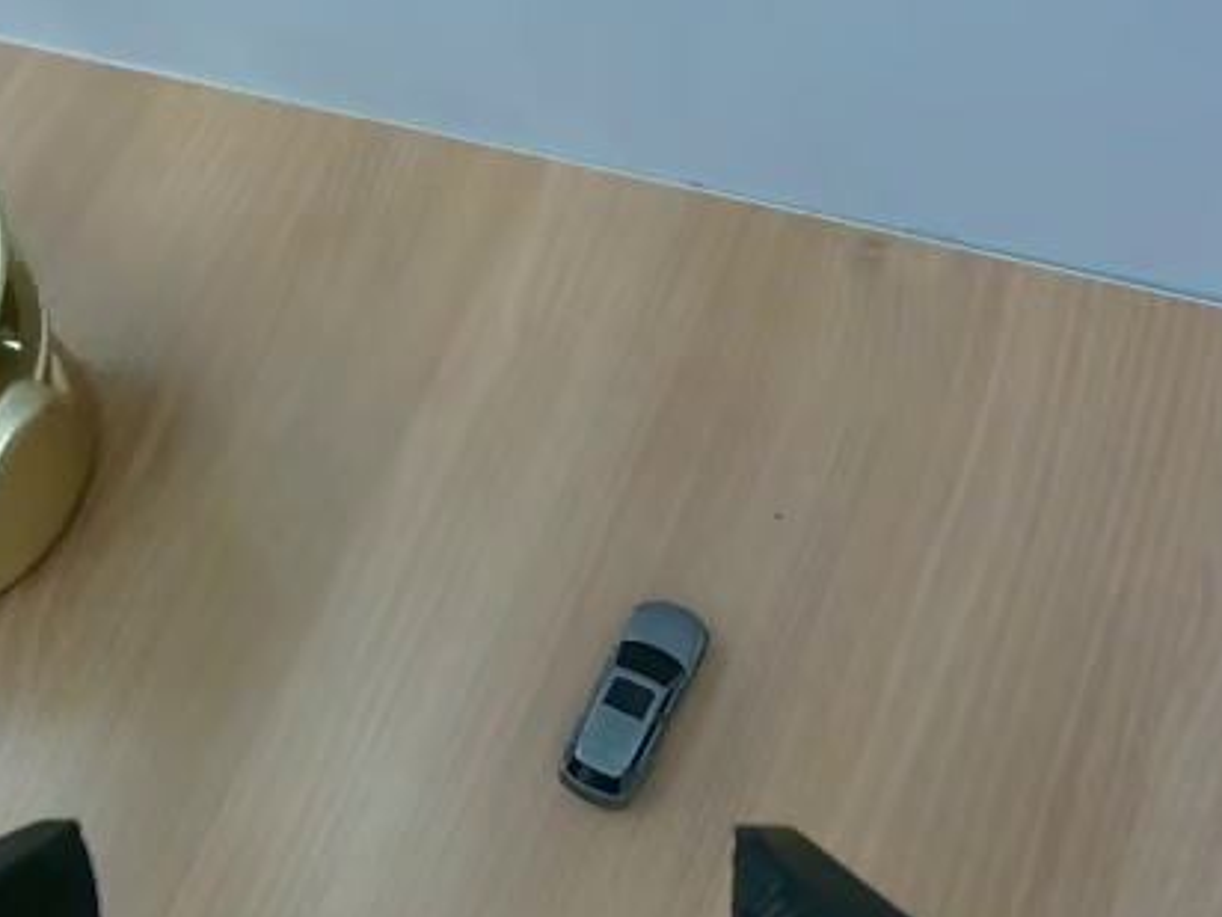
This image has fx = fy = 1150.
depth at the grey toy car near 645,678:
35.5 cm.
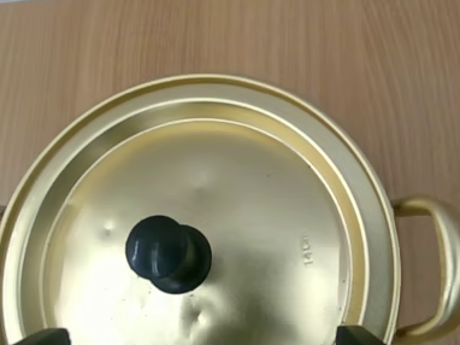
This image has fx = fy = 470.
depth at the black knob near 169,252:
16.1 cm.
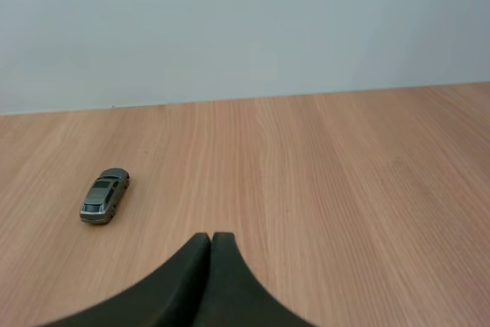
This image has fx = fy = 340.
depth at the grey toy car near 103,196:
30.0 cm.
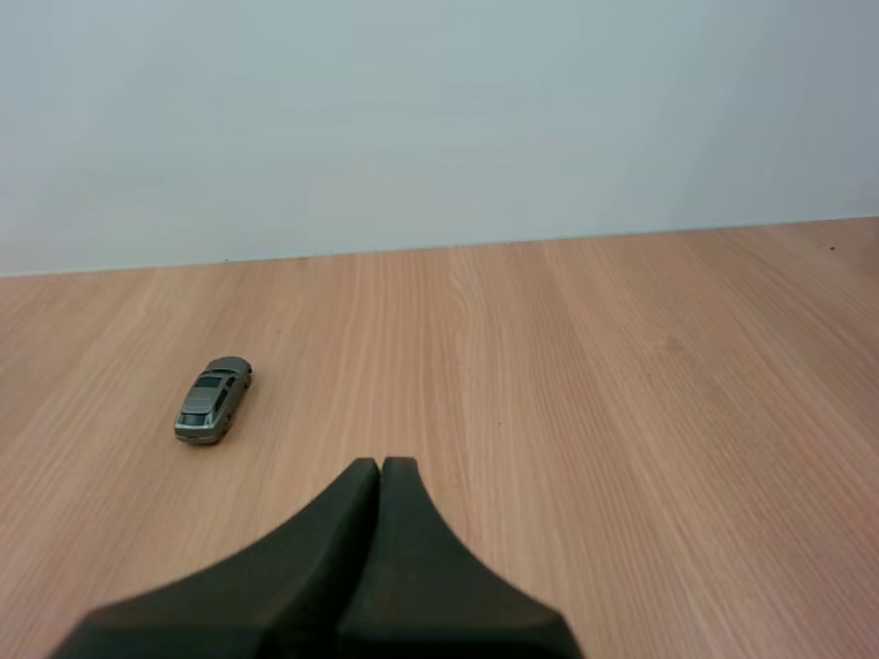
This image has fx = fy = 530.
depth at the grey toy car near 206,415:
29.3 cm.
